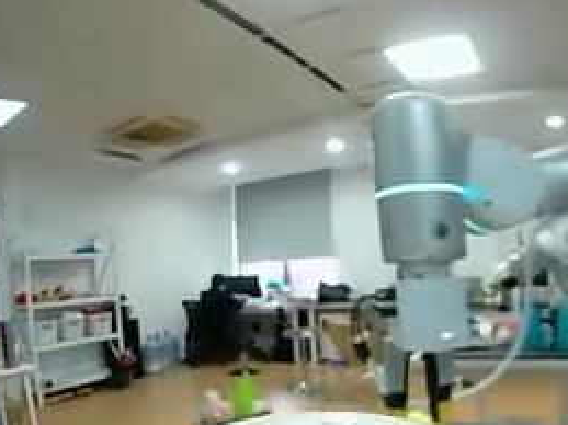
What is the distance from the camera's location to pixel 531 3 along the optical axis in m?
2.35

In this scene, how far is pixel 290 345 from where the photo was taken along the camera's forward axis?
17.737 feet

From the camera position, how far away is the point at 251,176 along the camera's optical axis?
235.22 inches

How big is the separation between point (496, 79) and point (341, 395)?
3064mm

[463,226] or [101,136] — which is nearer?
[463,226]

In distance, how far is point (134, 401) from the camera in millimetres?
3884

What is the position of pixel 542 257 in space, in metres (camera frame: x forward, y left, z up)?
(1.466, -0.912, -0.123)

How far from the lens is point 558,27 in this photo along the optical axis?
2549mm

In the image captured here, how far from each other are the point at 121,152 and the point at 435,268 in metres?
4.91

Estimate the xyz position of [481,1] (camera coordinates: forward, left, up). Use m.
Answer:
(2.436, -1.114, 1.351)

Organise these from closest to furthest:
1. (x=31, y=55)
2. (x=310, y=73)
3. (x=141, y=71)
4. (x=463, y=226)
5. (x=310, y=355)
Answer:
(x=463, y=226) < (x=31, y=55) < (x=141, y=71) < (x=310, y=73) < (x=310, y=355)

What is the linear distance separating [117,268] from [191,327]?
123.1 centimetres

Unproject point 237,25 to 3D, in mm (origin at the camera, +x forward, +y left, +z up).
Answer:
(2773, 306, 1201)

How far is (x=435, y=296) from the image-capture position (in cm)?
46.1

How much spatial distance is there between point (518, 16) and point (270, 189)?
3.93m

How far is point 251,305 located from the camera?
554.1 cm

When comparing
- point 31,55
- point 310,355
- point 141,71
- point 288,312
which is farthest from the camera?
point 288,312

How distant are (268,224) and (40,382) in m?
3.31

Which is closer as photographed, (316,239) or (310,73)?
(310,73)

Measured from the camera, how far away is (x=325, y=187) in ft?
18.85

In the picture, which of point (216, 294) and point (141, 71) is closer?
point (141, 71)

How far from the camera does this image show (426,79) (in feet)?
11.85

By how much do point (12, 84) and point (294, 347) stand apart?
4132 mm
